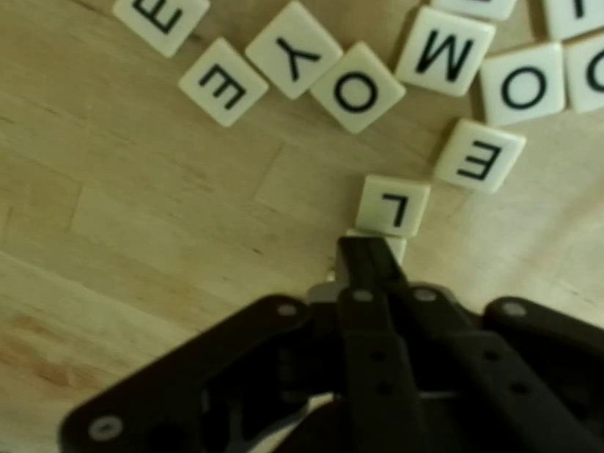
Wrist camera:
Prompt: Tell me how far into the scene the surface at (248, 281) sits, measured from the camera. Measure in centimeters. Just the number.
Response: 19.3

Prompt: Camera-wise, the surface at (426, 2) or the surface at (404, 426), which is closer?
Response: surface at (404, 426)

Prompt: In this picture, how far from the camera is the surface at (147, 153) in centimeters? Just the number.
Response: 16.4

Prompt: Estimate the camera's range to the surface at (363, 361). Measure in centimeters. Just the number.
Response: 9.6

